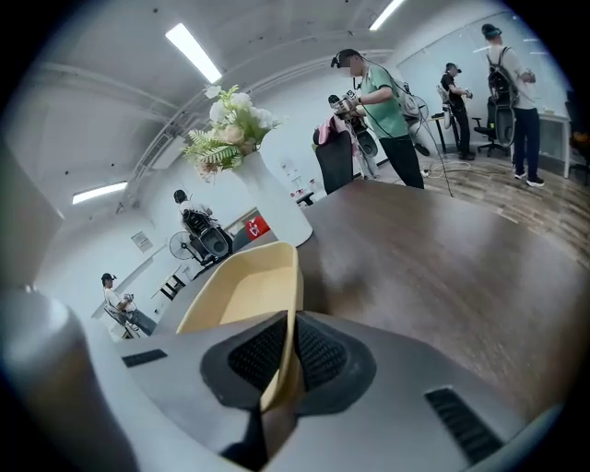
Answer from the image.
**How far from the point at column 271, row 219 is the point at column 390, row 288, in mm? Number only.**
263

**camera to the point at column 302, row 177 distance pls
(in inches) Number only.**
113

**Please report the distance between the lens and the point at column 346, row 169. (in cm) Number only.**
99

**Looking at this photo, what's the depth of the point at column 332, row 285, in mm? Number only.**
192

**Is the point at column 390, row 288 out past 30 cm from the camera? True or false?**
false

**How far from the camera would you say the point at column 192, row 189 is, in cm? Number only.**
287

